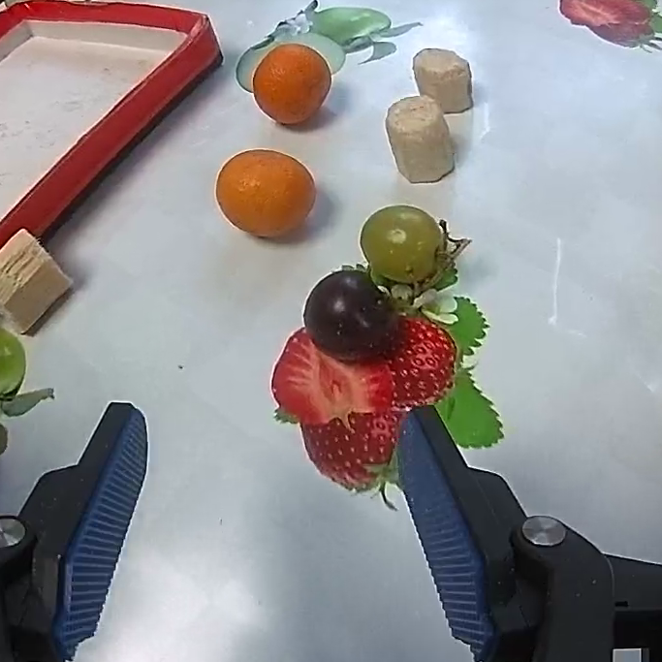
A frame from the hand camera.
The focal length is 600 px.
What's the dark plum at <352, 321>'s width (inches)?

1.2 inches

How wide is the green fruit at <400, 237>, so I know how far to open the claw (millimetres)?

28 millimetres

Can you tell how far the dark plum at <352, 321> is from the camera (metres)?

0.177 metres

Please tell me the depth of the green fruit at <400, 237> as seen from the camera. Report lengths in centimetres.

19.0 centimetres

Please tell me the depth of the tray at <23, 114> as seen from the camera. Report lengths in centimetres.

33.3 centimetres

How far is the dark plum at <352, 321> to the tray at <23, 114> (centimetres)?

25.7 centimetres

